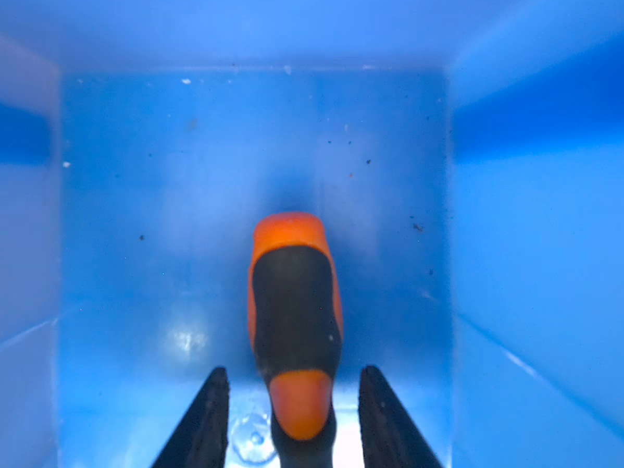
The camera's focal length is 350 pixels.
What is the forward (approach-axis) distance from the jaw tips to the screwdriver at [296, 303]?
0.6 centimeters.
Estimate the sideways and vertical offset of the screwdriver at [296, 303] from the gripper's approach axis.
Left 0.1 centimeters; up 2.4 centimeters.
